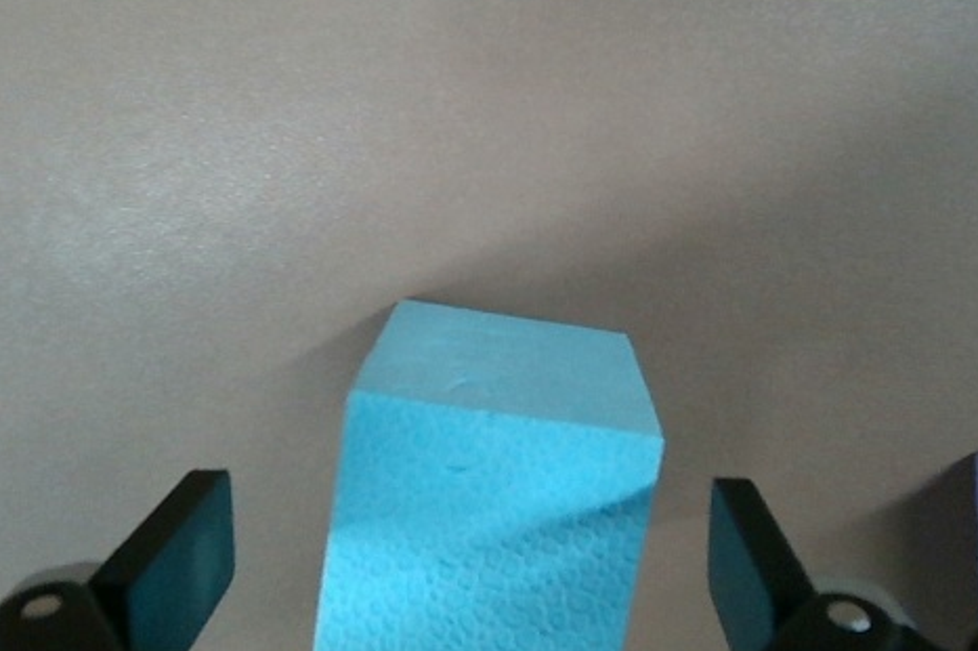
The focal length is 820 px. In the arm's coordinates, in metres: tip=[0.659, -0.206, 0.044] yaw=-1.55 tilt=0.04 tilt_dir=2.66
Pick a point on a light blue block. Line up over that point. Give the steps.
Light blue block: pixel (500, 460)
Spot straight below the gripper: (471, 520)
Error right in the image ~ 0.007 m
Error up in the image ~ 0.017 m
Image right, in the arm's axes = (cos(yaw), sin(yaw)) = (cos(-1.55), sin(-1.55)) = (0.021, -1.000)
Image up, in the arm's axes = (-sin(yaw), cos(yaw)) = (1.000, 0.021)
Move = error right * image right + error up * image up = 0.007 * (0.021, -1.000) + 0.017 * (1.000, 0.021) = (0.017, -0.007) m
Target = tip + move = (0.659, -0.206) + (0.017, -0.007) = (0.676, -0.213) m
Length of the move = sqrt(0.017**2 + (-0.007)**2) = 0.018 m
Lined up to begin with (within 0.02 m)? 0.018 < 0.02, so yes
